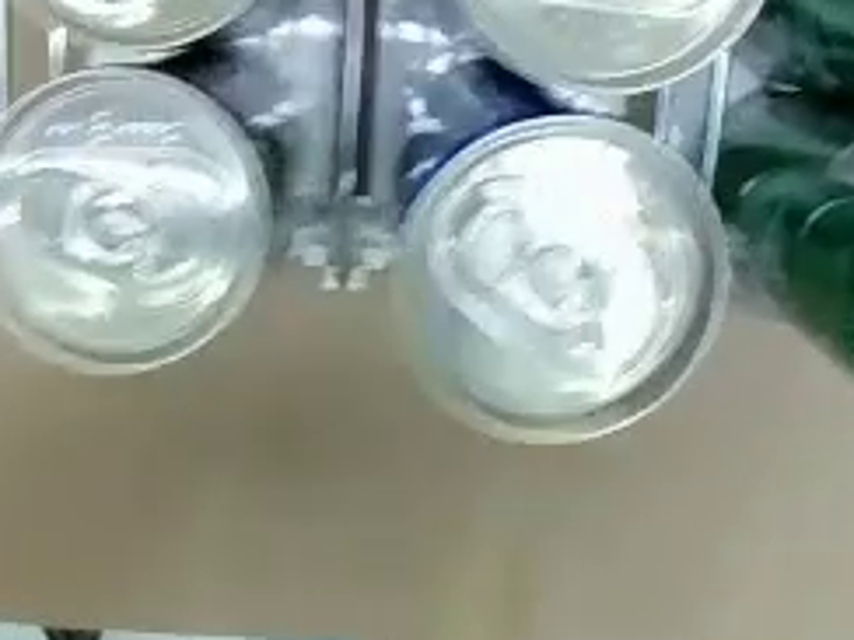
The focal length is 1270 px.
### Tell me the width of the can tops in the real world.
5.1cm.

### Find the depth of the can tops.
19.1cm.

